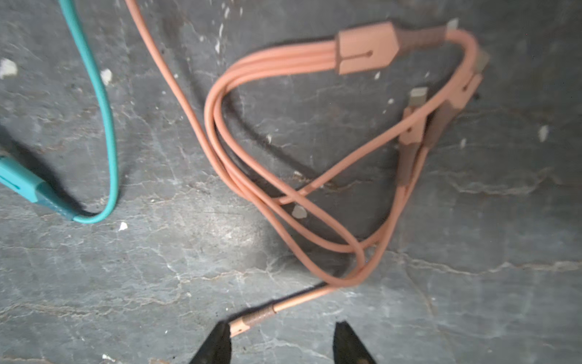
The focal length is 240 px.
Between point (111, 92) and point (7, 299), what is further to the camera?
point (7, 299)

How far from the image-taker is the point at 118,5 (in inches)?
4.36

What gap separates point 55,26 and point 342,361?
181 millimetres

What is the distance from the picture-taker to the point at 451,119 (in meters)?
0.112

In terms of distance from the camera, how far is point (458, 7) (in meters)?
0.104

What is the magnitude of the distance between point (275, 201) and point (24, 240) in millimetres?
151

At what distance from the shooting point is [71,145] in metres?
0.125

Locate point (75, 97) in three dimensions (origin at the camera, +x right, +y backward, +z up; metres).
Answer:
(-0.107, -0.120, 0.039)

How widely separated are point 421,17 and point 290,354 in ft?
0.570

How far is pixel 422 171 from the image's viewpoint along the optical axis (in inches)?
4.62

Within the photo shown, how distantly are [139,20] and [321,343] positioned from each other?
0.178 meters

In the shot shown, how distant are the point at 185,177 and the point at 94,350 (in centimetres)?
13.1

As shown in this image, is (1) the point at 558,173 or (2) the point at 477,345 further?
(2) the point at 477,345

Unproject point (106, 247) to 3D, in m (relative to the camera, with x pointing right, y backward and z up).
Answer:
(-0.106, -0.136, -0.035)

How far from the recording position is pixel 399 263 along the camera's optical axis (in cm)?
12.8

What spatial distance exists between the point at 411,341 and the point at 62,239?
208 mm

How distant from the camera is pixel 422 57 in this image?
10.8cm

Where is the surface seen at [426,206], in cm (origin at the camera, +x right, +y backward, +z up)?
(6.6, -12.1, -1.2)

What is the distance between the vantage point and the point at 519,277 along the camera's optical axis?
0.412 feet

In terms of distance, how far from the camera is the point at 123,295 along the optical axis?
0.467ft
